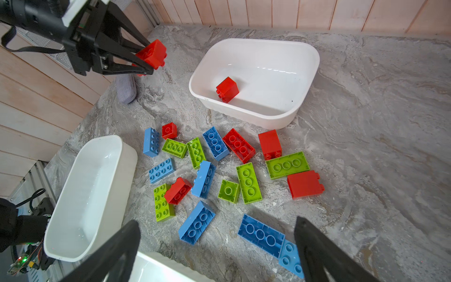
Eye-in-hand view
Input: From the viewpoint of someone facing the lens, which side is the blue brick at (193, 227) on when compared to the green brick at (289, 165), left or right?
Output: right
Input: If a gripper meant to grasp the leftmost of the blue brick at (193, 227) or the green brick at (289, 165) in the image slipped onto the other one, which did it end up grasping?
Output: the green brick
